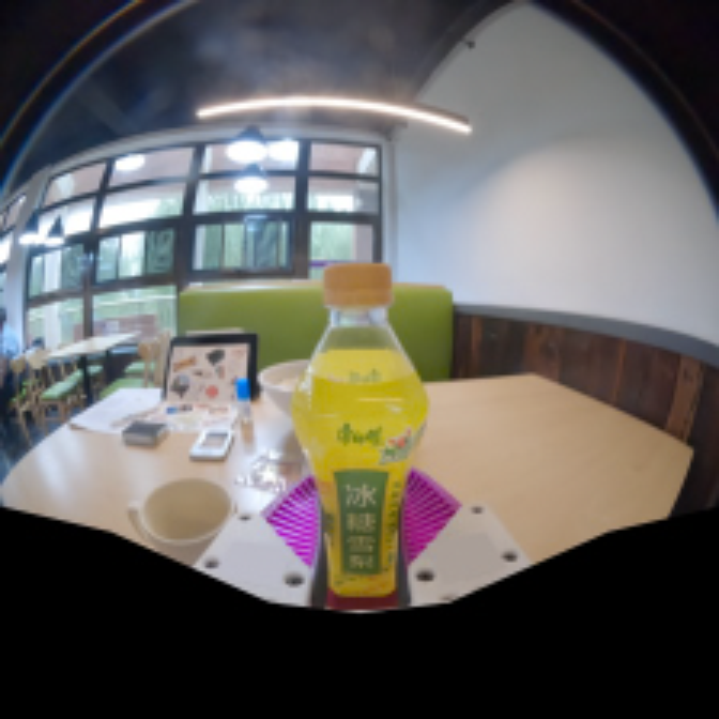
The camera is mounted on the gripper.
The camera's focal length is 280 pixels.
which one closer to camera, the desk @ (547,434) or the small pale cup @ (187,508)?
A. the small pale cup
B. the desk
A
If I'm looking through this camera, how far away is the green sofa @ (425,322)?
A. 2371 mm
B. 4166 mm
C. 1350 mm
C
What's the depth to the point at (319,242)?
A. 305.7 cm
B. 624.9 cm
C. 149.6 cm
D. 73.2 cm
A
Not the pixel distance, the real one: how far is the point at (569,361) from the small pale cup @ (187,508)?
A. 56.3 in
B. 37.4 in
B
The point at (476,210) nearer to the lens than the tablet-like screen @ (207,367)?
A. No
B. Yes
A
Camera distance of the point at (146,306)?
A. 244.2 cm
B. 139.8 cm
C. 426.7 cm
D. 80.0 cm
A
